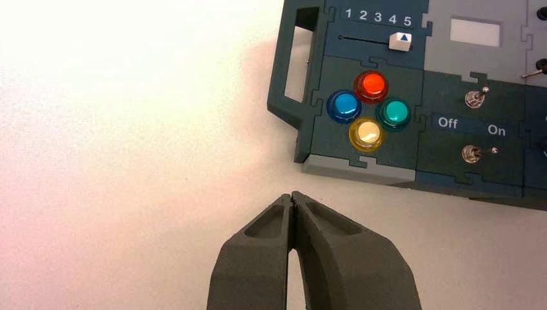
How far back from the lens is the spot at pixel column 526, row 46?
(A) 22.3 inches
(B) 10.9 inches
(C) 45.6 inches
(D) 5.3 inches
(B) 10.9 inches

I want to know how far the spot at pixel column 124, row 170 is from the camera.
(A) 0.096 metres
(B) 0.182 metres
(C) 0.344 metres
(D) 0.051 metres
(C) 0.344 metres

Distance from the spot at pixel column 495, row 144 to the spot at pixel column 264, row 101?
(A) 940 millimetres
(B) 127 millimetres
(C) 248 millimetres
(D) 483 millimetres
(C) 248 millimetres

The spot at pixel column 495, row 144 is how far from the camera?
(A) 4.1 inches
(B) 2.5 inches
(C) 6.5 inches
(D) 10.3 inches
(D) 10.3 inches

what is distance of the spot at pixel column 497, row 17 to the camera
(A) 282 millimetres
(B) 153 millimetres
(A) 282 millimetres

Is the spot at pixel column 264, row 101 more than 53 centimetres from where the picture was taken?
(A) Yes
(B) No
(B) No

